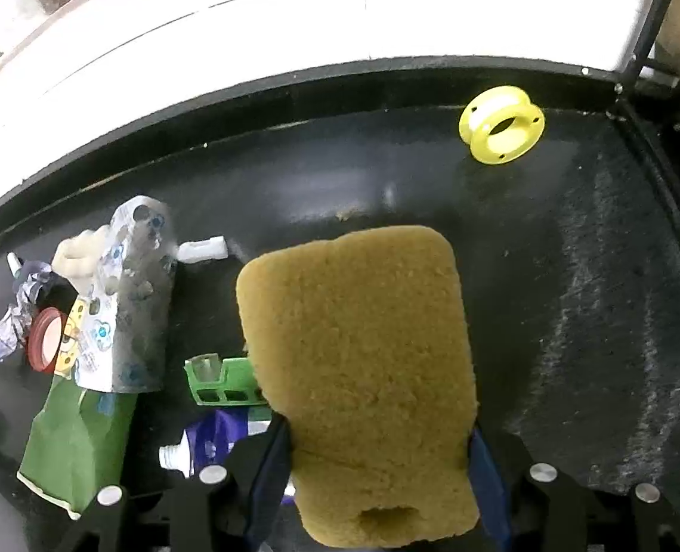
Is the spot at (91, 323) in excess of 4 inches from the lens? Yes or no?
yes
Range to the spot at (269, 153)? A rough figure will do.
about 10 inches
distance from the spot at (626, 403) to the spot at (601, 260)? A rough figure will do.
about 3 inches
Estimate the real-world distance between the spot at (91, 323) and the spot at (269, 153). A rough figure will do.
about 7 inches
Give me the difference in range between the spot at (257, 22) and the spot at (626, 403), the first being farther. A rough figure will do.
about 3 inches
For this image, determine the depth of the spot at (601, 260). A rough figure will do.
about 7 inches
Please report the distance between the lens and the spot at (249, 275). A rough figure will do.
about 4 inches
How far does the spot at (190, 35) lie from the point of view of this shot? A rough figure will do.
about 9 inches
